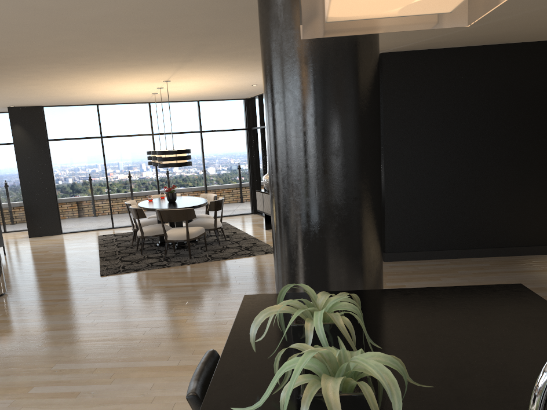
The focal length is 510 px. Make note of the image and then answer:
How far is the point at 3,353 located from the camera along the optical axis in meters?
4.51

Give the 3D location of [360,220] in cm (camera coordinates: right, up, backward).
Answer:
(55, -10, -324)

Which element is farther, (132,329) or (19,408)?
(132,329)

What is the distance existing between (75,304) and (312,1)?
5.13 m

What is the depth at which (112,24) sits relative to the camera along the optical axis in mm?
4332

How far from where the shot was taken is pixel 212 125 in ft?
39.8

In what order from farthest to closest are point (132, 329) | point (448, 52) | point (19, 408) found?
point (448, 52) → point (132, 329) → point (19, 408)

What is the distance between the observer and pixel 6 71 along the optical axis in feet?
20.8

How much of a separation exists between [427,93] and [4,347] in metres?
5.64

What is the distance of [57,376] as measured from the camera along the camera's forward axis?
156 inches

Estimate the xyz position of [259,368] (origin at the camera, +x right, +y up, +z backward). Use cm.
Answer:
(-4, -48, -147)

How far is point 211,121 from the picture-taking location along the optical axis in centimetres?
1212

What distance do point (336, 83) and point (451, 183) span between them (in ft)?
14.1

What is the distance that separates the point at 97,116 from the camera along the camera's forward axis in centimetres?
1134

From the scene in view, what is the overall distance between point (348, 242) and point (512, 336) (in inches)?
64.8

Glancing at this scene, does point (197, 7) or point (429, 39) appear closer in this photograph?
point (197, 7)

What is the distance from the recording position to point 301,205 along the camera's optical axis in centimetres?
310

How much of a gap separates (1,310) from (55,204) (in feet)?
18.6

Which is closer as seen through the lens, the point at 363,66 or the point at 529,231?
the point at 363,66

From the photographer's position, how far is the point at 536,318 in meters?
1.73

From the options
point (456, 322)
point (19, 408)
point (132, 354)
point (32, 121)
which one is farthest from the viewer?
point (32, 121)

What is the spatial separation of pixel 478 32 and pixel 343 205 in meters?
3.64

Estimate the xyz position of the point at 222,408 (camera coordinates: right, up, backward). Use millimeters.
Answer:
(-129, -512, -1248)
